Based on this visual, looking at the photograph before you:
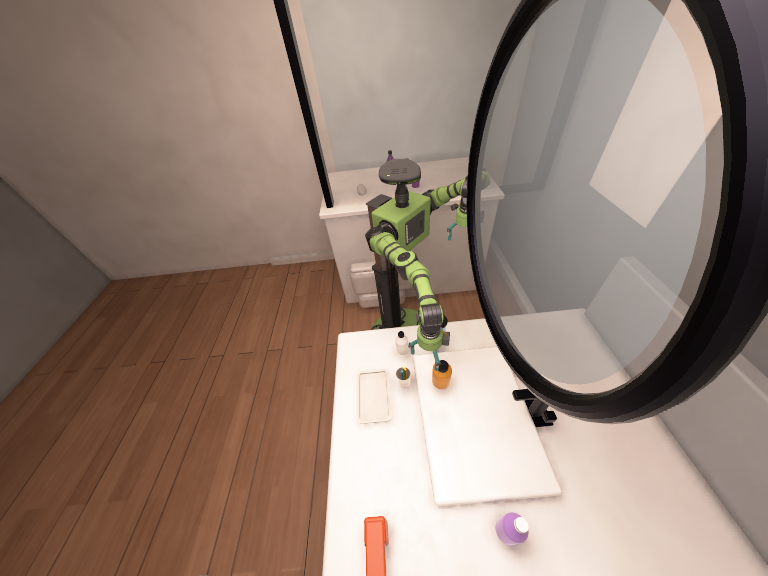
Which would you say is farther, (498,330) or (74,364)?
(74,364)

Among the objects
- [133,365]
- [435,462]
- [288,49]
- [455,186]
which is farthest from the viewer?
[133,365]

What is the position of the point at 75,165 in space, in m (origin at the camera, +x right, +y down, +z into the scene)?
(-2.669, -1.060, 2.432)

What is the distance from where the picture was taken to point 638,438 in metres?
0.968

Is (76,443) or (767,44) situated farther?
(76,443)

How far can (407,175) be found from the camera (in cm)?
117.6

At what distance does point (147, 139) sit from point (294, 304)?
181.7 cm

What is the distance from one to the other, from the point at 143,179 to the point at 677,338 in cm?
350.7

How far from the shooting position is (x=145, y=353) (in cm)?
254.0

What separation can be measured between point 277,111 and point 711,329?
2.719 meters

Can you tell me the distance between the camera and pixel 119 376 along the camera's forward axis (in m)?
2.393

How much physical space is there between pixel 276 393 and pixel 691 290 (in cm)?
244.6

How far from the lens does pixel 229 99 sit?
7.107 feet

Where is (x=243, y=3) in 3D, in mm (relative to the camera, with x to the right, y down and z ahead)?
(-905, -1833, 1811)

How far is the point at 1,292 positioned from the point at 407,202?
11.648ft

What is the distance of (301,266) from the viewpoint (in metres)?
3.219

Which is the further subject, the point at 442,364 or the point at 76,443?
the point at 76,443

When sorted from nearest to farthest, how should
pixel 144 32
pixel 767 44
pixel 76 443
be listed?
1. pixel 767 44
2. pixel 144 32
3. pixel 76 443

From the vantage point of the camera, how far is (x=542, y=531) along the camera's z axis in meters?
0.825

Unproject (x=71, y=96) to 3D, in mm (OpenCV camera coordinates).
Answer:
(-2328, -1427, 2094)

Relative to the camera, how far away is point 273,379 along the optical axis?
2246 mm

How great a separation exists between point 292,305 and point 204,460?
4.511 feet

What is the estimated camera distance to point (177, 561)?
1528mm
